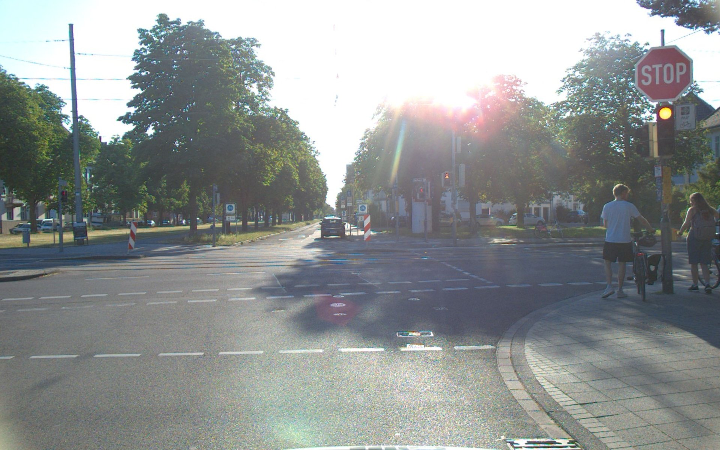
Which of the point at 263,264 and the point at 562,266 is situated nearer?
the point at 562,266

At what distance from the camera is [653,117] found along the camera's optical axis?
3830cm

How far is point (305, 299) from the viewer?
1109 centimetres

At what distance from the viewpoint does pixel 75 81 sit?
33.3m

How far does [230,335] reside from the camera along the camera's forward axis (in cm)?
808

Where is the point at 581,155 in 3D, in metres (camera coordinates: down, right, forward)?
(-3.55, 12.26, 34.50)

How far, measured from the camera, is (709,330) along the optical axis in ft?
23.3

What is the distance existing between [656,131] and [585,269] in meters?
23.4

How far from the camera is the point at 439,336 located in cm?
791

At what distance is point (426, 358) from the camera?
6.79 meters

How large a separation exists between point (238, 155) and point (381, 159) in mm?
11148

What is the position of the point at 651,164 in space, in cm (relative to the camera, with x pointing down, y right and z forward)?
(-301, 1594, 3373)

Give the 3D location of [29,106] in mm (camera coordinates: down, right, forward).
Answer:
(-10332, -31646, 56971)

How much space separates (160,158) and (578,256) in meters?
26.3

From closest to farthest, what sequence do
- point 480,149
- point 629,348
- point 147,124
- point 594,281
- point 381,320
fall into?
point 629,348, point 381,320, point 594,281, point 480,149, point 147,124

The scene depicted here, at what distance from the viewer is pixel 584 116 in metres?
36.0

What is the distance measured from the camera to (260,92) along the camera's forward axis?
160 feet

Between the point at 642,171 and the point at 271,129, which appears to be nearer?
the point at 642,171

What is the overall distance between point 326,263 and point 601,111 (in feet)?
82.1

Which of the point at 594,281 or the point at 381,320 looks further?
the point at 594,281

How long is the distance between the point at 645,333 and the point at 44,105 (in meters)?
70.2

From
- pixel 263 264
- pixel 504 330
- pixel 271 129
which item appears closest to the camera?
pixel 504 330

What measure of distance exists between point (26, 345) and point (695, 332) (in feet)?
26.4
